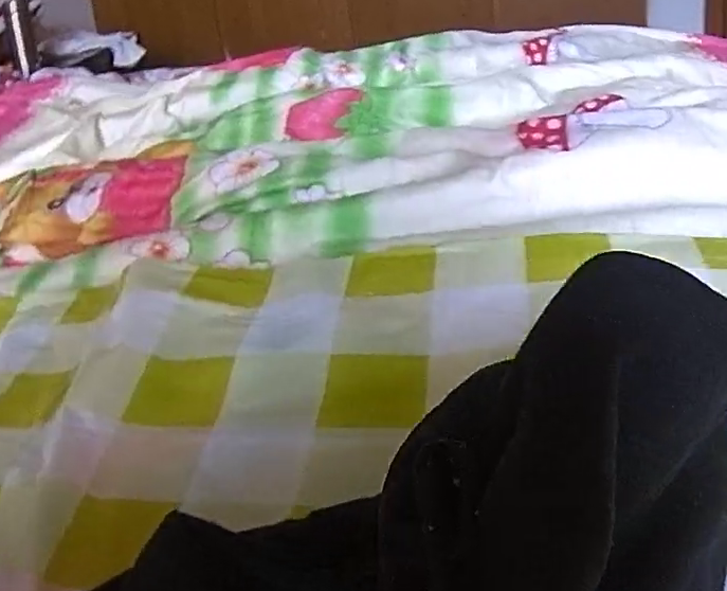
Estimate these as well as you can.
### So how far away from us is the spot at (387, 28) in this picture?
211.7 cm

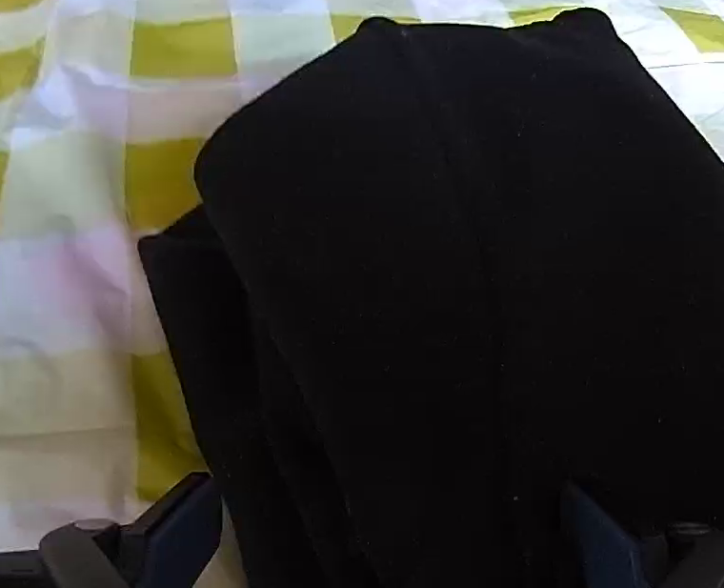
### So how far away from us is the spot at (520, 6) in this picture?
39.9 cm

